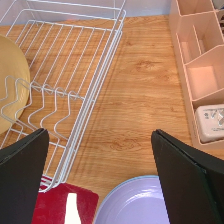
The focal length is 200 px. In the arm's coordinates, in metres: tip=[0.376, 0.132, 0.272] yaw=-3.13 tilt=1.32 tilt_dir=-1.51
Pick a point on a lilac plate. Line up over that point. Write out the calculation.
Lilac plate: pixel (131, 205)
Spot straight below the gripper: (123, 176)
Gap right in the picture ≈ 0.012 m
Gap up in the picture ≈ -0.050 m
Picture right, in the arm's axes = (cos(yaw), sin(yaw)) = (cos(-3.13), sin(-3.13)) = (-1.000, -0.012)
Picture up, in the arm's axes = (-sin(yaw), cos(yaw)) = (0.012, -1.000)
Move = gap right × picture right + gap up × picture up = 0.012 × (-1.000, -0.012) + (-0.050) × (0.012, -1.000) = (-0.013, 0.050) m
Target = tip + move = (0.376, 0.132) + (-0.013, 0.050) = (0.363, 0.182) m
Length of the move = √((-0.013)² + 0.050²) = 0.052 m
Lined up already (within 0.02 m)? 0.052 ≥ 0.02, so no
